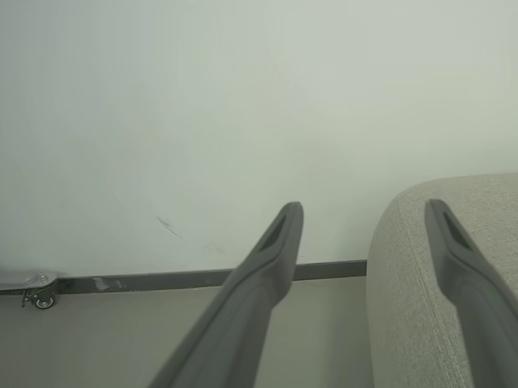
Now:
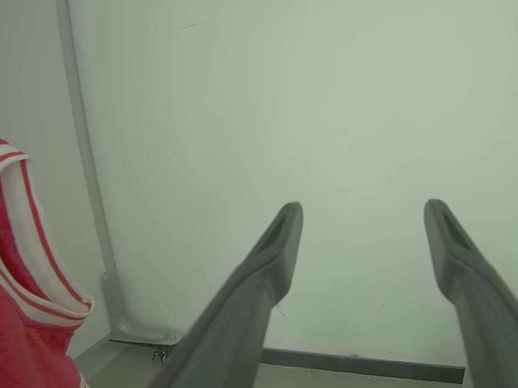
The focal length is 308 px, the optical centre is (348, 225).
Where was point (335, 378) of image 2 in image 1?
hidden
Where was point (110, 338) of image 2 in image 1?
out of view
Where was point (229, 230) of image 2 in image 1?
[75, 134]
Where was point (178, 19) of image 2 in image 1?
out of view
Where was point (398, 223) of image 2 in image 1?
[290, 105]
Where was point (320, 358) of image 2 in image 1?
[228, 274]
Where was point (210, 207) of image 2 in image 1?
[40, 104]
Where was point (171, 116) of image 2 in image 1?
out of view
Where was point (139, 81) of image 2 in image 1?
out of view
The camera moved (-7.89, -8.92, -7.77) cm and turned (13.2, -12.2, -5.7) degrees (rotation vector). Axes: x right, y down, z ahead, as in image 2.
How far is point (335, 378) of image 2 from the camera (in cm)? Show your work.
Same point in image 1: hidden, so can't triangulate
Estimated depth ≈ 84.0 cm
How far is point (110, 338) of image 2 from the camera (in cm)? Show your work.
Same point in image 1: out of view, so can't triangulate
Estimated depth ≈ 89.7 cm
